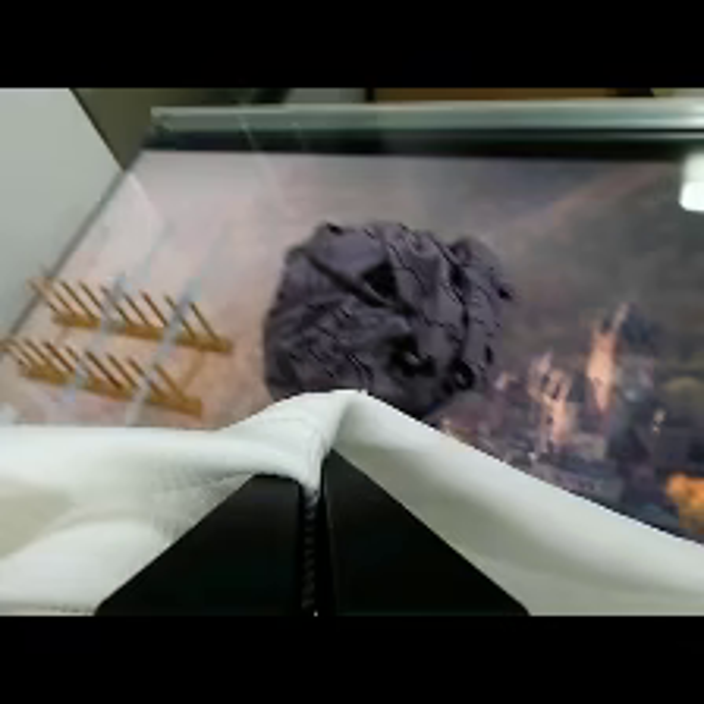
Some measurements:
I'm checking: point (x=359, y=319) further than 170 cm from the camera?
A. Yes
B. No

B

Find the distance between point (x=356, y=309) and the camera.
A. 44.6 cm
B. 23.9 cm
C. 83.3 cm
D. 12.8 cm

C

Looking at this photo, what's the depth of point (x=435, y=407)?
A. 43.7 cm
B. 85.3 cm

B

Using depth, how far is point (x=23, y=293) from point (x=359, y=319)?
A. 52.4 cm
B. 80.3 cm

B

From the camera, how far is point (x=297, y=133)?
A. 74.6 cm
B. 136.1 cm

B

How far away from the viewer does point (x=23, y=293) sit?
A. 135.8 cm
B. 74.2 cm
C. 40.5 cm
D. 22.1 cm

A

